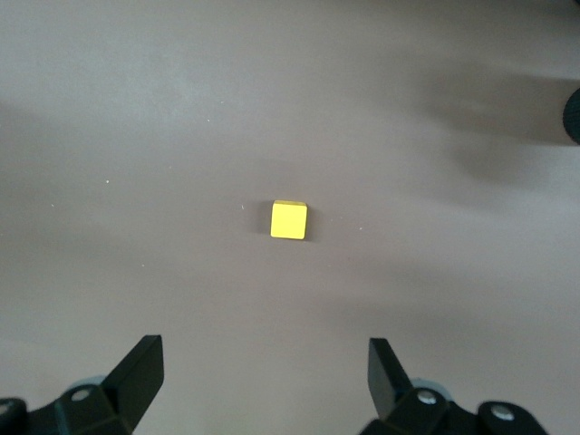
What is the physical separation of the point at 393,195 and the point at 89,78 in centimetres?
50.8

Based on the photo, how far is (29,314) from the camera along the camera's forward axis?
60.7 cm

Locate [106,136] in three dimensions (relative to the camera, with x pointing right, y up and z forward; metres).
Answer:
(-0.294, 0.131, 0.551)

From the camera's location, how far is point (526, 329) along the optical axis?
583mm

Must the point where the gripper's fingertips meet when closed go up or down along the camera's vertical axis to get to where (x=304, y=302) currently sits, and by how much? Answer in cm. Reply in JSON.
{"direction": "down", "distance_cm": 8.0}

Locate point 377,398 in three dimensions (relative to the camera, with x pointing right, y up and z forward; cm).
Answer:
(3.2, -6.7, 13.0)

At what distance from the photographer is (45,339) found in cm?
61.4

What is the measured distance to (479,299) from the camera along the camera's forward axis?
0.577 meters

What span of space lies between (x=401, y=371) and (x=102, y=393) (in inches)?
3.95

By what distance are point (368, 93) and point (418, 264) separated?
281mm

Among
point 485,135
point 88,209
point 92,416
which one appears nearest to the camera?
point 92,416

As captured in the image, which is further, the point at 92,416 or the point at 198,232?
the point at 198,232

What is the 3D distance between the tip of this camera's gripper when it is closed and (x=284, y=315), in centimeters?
44.2

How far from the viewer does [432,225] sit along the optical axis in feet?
1.834

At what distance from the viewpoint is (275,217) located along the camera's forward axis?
1.690 ft

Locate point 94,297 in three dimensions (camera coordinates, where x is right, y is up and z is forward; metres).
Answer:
(-0.340, -0.135, 0.598)

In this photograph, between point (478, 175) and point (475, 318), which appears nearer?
point (478, 175)

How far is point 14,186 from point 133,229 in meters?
0.208

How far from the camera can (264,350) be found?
605 mm

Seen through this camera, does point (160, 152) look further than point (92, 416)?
Yes

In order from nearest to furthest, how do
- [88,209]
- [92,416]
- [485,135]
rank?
[92,416] < [485,135] < [88,209]

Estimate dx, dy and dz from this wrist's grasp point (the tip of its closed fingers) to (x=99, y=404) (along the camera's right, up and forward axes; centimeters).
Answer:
(-4.6, 0.5, -6.2)

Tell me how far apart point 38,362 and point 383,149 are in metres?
0.703

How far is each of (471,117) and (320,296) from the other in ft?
1.206

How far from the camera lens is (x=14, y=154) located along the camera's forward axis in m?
0.561

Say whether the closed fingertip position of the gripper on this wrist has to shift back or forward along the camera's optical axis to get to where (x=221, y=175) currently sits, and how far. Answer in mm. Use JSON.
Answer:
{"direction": "forward", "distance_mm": 392}

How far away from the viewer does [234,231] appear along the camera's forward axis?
0.571m
